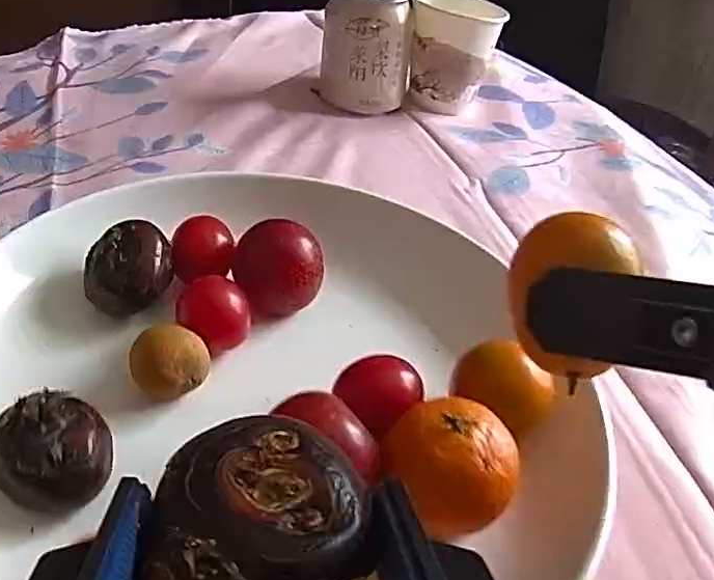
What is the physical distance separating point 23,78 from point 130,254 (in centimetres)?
29.5

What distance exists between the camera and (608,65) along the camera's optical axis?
155.3 cm

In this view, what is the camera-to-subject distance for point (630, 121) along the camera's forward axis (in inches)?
53.26

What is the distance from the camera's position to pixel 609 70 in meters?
1.552

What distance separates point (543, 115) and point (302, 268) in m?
0.313

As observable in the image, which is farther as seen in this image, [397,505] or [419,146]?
[419,146]

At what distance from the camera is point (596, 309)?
5.03 inches

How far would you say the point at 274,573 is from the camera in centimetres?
9.8

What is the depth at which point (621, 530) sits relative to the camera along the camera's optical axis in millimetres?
219

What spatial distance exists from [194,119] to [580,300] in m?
0.351

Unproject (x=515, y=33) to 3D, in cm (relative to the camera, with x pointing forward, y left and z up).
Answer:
(134.9, -37.4, 58.3)

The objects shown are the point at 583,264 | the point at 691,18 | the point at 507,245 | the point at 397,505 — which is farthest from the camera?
the point at 691,18

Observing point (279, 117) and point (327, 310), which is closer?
point (327, 310)

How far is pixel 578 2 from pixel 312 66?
1152 mm

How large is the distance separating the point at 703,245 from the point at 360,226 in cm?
23.8

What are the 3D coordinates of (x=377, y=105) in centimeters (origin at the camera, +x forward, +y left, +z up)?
(45.8, -1.7, 13.6)

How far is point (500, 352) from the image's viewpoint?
0.739 feet

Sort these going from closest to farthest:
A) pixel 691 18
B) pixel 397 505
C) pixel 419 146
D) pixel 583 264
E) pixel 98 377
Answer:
pixel 397 505 → pixel 583 264 → pixel 98 377 → pixel 419 146 → pixel 691 18

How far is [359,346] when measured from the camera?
0.269m

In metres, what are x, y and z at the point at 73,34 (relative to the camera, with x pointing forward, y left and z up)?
(0.535, 0.262, 0.252)

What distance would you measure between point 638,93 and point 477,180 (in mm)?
1368

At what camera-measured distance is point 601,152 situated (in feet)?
1.462

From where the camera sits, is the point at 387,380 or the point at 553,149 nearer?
the point at 387,380
